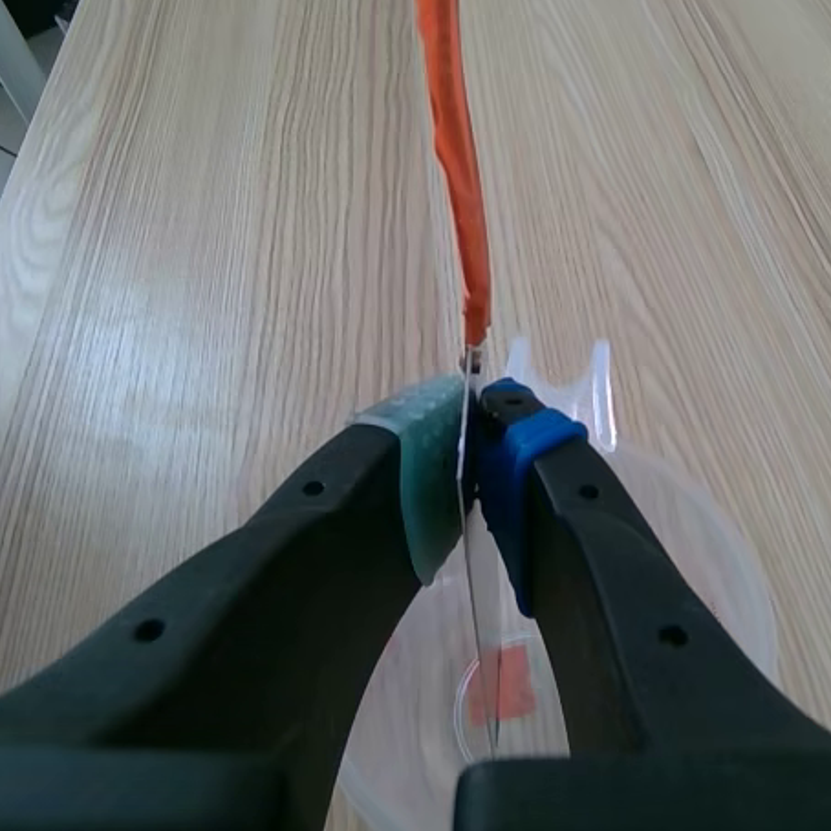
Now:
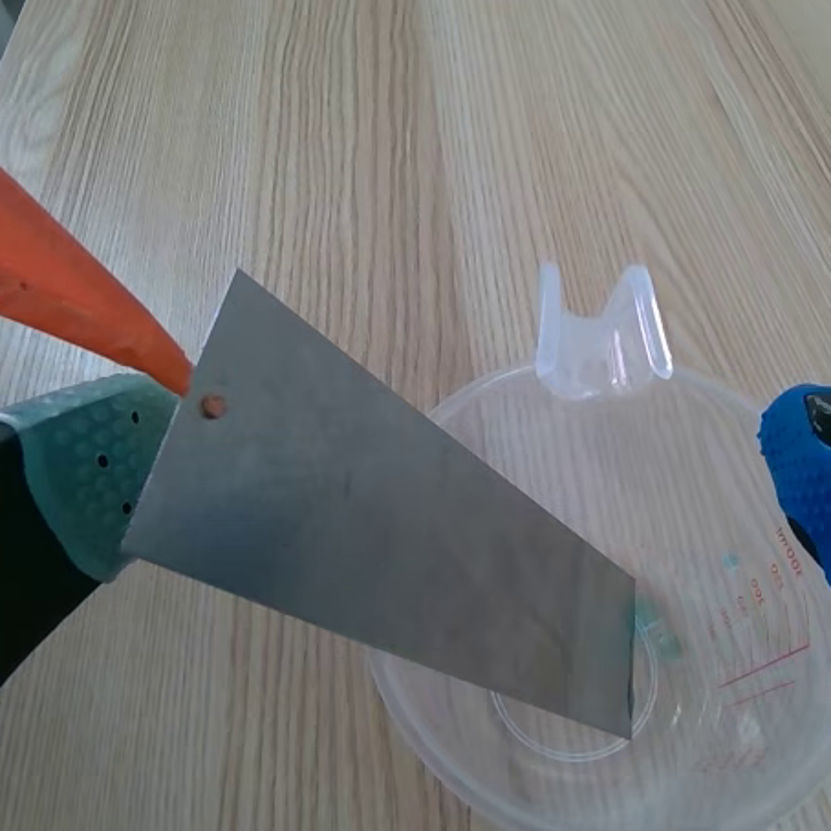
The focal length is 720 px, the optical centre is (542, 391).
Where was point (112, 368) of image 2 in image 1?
[119, 428]
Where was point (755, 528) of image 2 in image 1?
[716, 577]
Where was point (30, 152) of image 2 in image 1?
[50, 223]
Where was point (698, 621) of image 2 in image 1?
hidden
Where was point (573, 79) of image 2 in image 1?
[558, 134]
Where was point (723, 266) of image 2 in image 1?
[696, 317]
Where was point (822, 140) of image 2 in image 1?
[799, 187]
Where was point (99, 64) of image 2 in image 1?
[115, 135]
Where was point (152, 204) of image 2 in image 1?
[159, 269]
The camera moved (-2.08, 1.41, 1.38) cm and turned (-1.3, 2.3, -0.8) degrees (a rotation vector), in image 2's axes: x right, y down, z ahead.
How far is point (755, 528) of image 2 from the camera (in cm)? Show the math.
In image 1: (716, 577)
Lens distortion: small
Without the rotation = (716, 577) rotated by (1.3, -2.3, 0.8) degrees = (682, 560)
Parallax in x = 682 - 755 = -73 px
Pixels from centre = 682 - 542 = 140 px
Depth = (focal length × move right - pixels from centre × move ahead) / parallax = (720 × (-2.08) - 140 × 1.38) / (-73) = (-1497.6 - 193.2) / (-73) = -1690.8 / (-73) = 23.2 cm
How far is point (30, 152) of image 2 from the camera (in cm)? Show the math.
In image 1: (50, 223)
Lens distortion: too large to triangulate
Depth ≈ 30.9 cm
